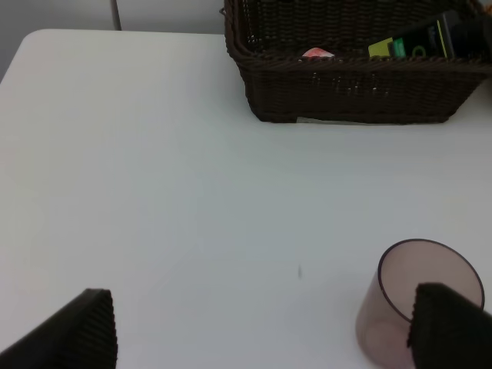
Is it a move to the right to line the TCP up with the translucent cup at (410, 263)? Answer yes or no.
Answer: yes
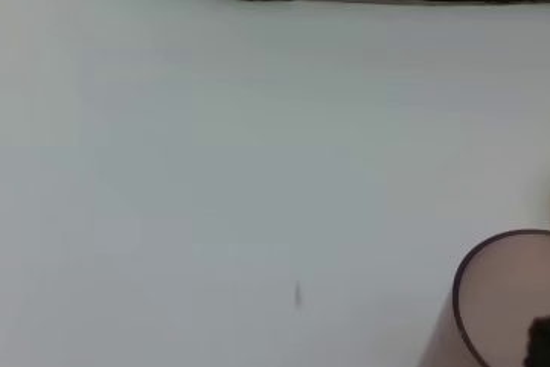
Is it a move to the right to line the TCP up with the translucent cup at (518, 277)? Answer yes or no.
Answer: yes
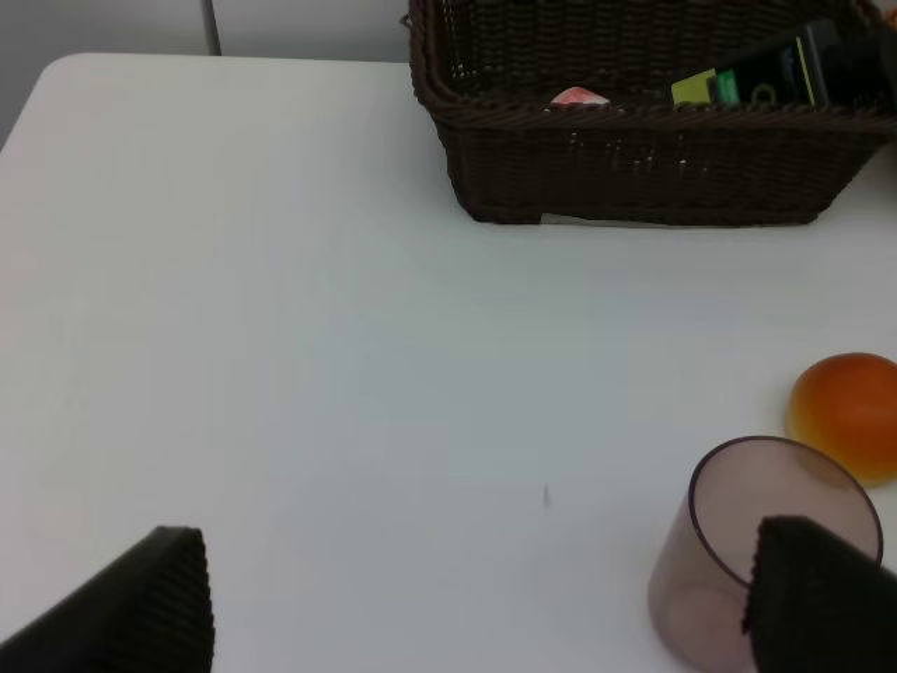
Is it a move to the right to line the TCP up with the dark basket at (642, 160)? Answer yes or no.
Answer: yes
